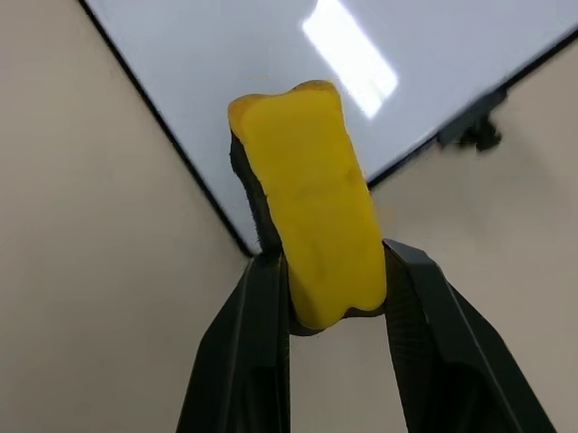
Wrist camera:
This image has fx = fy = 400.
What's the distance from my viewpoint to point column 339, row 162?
10 cm
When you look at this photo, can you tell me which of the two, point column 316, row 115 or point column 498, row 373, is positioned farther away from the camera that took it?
point column 316, row 115
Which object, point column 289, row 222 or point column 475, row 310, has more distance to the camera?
point column 289, row 222
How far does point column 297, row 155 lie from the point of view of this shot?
9 cm
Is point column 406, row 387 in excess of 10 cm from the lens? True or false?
false
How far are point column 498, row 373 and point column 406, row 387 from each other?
2 cm
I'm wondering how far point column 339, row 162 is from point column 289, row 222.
2 cm
